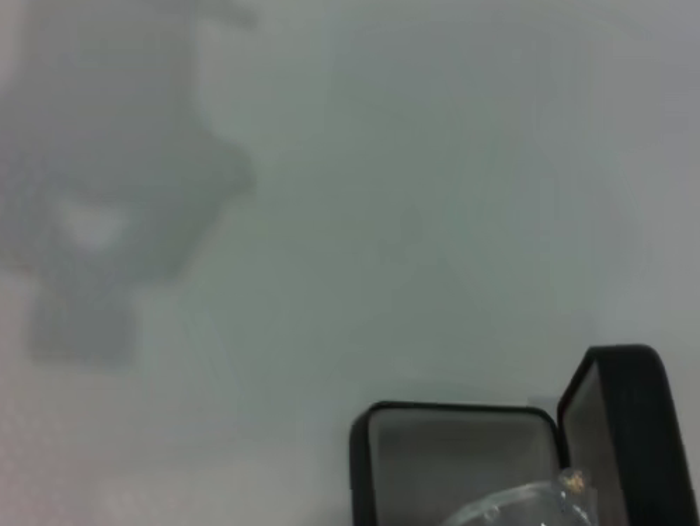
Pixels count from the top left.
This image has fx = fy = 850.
<question>Which is the more distant of the spot at (251, 145) and the spot at (0, 277)?</question>
<answer>The spot at (251, 145).</answer>
<question>distance from camera to the spot at (177, 455)? Use cm.</question>
<answer>22.8cm.</answer>
<question>From the camera, how far is the spot at (236, 326)? Use cm.</question>
<answer>25.0cm.</answer>
<question>In terms of distance to the camera, which is greater: the spot at (77, 226) or the spot at (251, 97)?</question>
<answer>The spot at (251, 97).</answer>
<question>I'd like the distance from the camera to the spot at (542, 521). Use cm.</question>
<answer>25.4cm.</answer>
